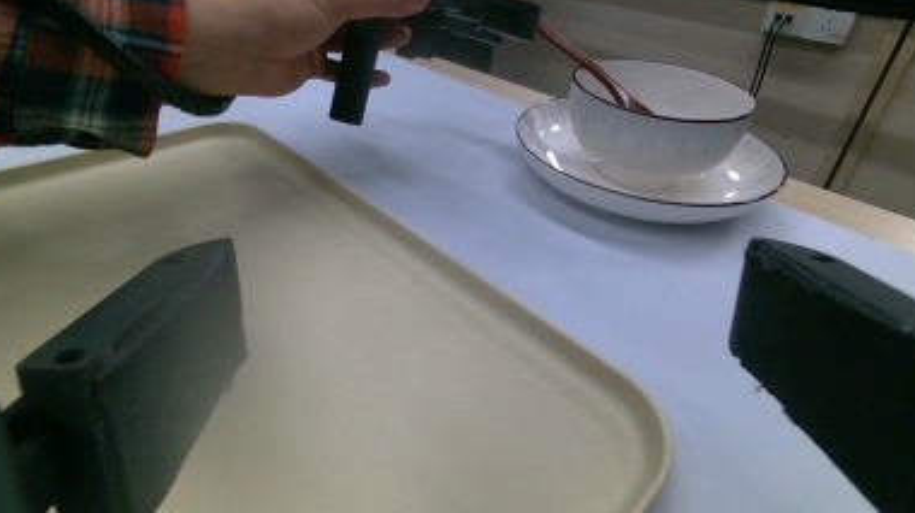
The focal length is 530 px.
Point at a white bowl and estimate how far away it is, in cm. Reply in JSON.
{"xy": [658, 148], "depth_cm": 30.9}
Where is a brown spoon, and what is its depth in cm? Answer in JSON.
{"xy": [600, 75], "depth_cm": 37.2}
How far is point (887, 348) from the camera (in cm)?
6.4
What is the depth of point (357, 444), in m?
0.193
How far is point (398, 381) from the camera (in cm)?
21.7
